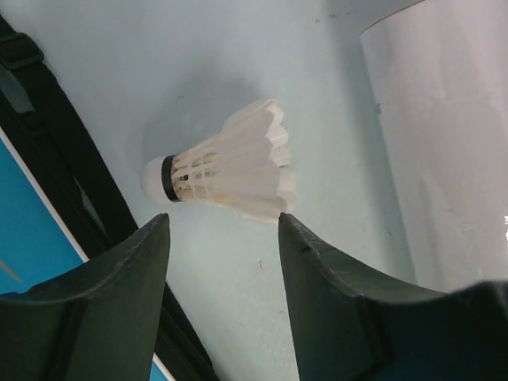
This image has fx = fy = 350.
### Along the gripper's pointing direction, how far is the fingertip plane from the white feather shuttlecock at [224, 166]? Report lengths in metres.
approximately 0.034 m

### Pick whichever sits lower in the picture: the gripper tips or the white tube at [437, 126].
the gripper tips

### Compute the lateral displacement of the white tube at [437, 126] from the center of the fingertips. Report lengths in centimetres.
9.6 cm to the right

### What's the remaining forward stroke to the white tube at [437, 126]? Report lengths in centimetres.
approximately 3.5 cm

